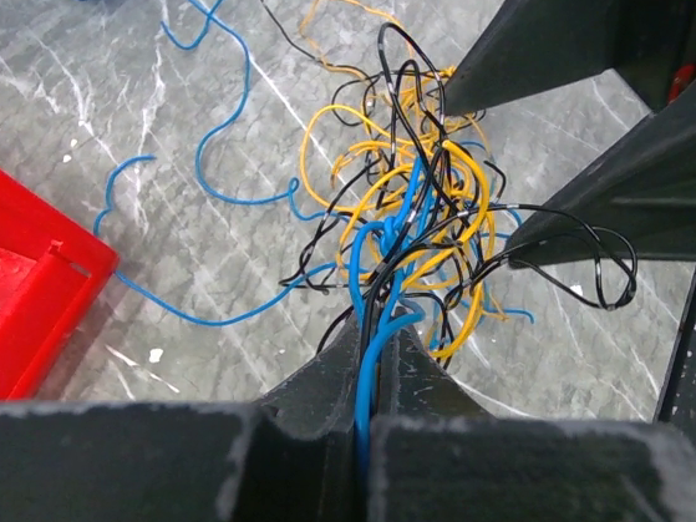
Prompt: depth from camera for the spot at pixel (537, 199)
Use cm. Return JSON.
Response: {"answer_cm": 34.9}

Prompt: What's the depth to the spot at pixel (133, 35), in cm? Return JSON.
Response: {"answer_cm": 34.8}

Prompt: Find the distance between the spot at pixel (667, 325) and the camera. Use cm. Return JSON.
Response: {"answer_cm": 32.7}

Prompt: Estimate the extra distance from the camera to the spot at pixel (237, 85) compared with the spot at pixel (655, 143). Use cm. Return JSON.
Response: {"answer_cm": 21.4}

